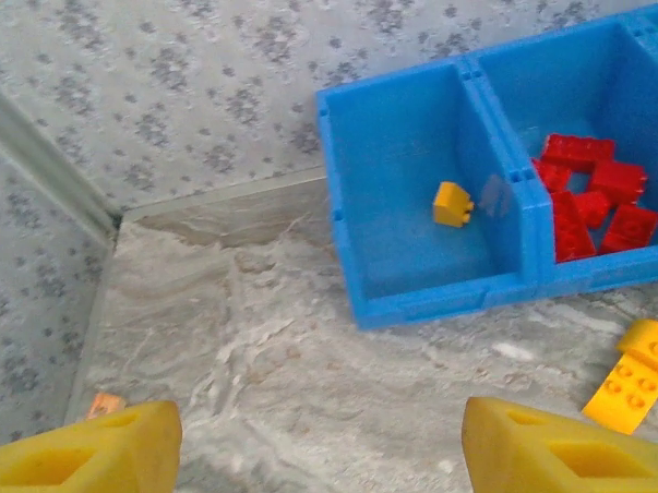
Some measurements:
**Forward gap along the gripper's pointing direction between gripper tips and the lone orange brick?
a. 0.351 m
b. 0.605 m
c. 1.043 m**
a

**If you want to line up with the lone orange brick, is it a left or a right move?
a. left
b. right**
b

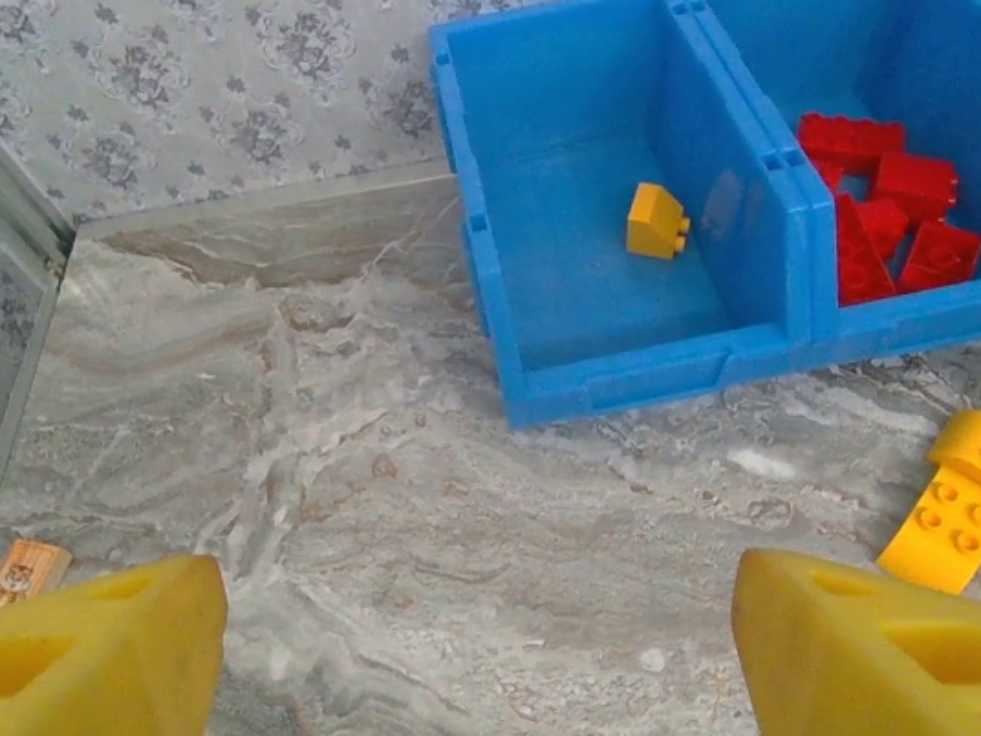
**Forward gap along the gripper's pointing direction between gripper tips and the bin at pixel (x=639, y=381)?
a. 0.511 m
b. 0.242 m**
b

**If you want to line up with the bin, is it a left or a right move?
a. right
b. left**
a

